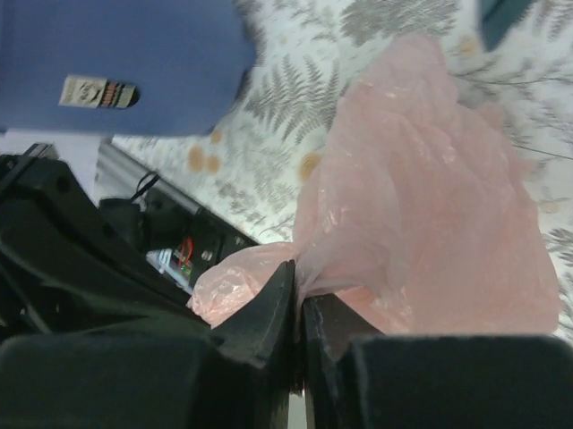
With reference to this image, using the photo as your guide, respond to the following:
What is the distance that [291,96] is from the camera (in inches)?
17.65

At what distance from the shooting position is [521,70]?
0.296 meters

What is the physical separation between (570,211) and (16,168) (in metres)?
0.347

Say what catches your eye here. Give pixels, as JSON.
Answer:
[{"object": "bag", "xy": [426, 197]}]

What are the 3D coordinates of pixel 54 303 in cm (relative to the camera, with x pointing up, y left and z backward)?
(-4.2, 10.9, -18.3)

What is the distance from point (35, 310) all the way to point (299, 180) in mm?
312

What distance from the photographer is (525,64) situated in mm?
294

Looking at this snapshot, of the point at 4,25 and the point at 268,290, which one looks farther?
the point at 4,25

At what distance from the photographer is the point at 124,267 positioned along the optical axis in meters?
0.194

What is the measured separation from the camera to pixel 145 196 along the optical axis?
65.2cm

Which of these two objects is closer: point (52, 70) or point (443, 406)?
point (443, 406)

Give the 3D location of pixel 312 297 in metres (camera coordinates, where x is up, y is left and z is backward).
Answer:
(-0.022, -0.007, -0.103)

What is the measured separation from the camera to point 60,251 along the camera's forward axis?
16.9 cm

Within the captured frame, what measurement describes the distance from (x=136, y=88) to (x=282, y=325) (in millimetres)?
360

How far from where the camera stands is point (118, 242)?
19.8cm

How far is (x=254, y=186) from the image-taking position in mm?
496

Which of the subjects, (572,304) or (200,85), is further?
(200,85)
